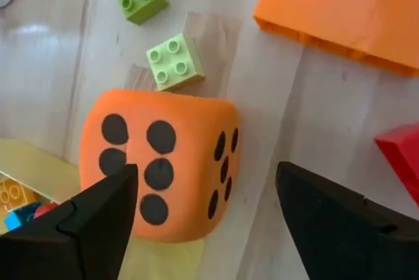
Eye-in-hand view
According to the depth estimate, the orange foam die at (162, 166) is 5.6 in from the camera.
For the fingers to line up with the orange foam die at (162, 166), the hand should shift 0.8 in to the left.
